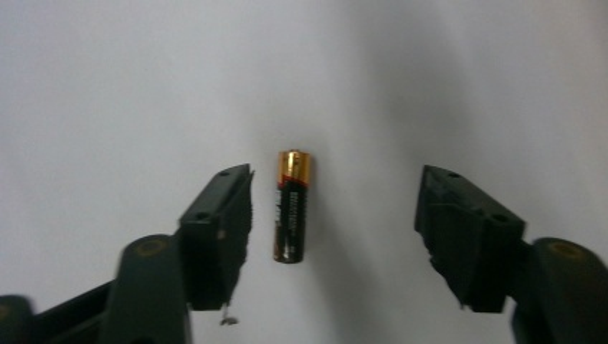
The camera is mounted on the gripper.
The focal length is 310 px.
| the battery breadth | 1.3 centimetres. |
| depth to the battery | 13.8 centimetres. |
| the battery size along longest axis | 5.0 centimetres. |
